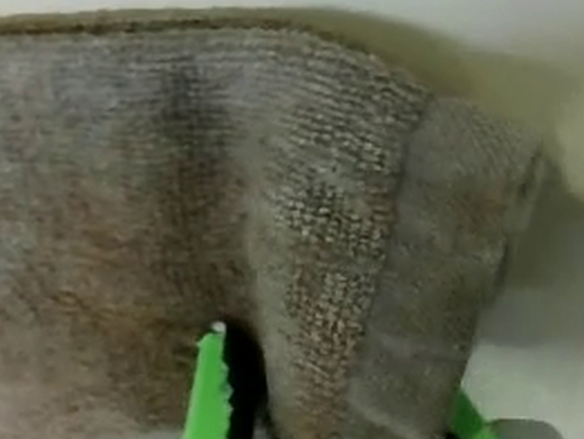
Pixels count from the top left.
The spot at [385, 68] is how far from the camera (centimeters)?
12.3cm

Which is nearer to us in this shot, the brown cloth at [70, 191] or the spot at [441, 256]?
the spot at [441, 256]

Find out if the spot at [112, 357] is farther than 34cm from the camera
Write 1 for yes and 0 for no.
0

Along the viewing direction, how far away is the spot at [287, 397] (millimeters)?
134mm

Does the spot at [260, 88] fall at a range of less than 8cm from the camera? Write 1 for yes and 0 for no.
0

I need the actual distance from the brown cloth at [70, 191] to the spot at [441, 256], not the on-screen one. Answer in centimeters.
6.7cm

